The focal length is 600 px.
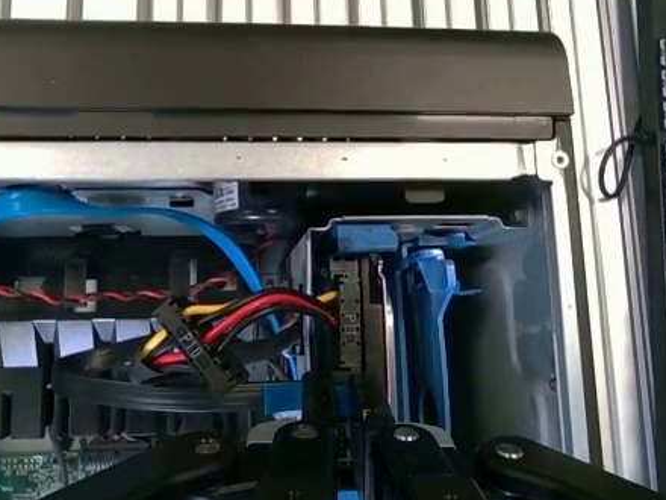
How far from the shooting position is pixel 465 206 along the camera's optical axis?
0.182m

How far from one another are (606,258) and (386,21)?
194 millimetres

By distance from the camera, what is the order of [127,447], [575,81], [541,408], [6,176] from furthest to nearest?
[575,81]
[127,447]
[541,408]
[6,176]

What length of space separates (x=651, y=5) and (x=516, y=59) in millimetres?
250

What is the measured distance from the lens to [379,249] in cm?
17.2

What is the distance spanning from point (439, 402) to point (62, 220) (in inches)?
5.53

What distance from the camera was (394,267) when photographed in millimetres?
208

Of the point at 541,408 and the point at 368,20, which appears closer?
the point at 541,408

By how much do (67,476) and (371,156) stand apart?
224 mm

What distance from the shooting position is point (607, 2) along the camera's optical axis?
1.262ft

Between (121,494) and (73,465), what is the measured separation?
8.90 inches

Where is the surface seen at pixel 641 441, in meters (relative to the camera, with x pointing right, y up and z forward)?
(0.176, -0.110, 0.354)

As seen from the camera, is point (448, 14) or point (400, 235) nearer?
point (400, 235)

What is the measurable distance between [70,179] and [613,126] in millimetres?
335

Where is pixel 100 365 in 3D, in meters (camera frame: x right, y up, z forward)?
(-0.075, -0.037, 0.188)

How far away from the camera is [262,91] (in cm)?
16.0

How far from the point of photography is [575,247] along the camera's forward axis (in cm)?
17.1

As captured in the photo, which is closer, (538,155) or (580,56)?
(538,155)

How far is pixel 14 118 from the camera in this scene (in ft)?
0.491

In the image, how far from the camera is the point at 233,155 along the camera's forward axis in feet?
0.517

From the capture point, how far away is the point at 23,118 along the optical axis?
0.492ft

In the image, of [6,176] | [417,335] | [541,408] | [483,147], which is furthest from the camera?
[417,335]

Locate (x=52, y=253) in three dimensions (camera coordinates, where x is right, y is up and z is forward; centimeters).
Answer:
(-10.3, -0.1, 21.1)
